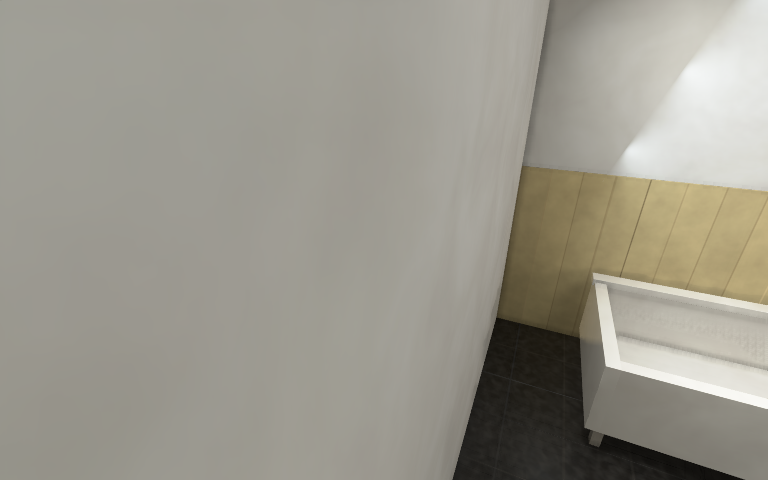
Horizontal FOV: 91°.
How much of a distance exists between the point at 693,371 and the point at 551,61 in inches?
69.54

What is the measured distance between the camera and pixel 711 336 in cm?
201.1

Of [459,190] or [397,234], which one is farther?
[459,190]

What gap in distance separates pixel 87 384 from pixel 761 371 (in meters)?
2.836

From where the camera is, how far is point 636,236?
2.088 meters

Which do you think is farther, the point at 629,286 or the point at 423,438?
the point at 629,286

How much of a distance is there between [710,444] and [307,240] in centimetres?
202.3

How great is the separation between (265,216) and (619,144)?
7.335 feet

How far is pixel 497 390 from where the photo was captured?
206.2 cm

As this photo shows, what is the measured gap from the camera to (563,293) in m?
2.385

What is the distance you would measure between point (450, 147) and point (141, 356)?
1.491 ft

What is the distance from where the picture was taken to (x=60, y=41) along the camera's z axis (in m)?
0.100

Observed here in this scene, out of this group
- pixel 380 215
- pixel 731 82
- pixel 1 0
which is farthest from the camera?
pixel 731 82

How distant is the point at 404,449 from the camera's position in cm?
59.9

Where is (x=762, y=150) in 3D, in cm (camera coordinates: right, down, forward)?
(174.9, -41.4, 174.1)

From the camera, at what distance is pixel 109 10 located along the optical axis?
110 millimetres

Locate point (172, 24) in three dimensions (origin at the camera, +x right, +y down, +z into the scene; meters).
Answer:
(-0.072, -0.073, 0.128)

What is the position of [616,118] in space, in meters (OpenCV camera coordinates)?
(1.183, -0.618, 1.917)

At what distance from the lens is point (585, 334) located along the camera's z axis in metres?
2.106

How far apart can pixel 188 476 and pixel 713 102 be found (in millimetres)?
2373

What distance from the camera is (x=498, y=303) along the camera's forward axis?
101.58 inches

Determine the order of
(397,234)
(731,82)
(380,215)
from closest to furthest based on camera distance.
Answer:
(380,215) → (397,234) → (731,82)

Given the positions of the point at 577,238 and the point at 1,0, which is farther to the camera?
the point at 577,238
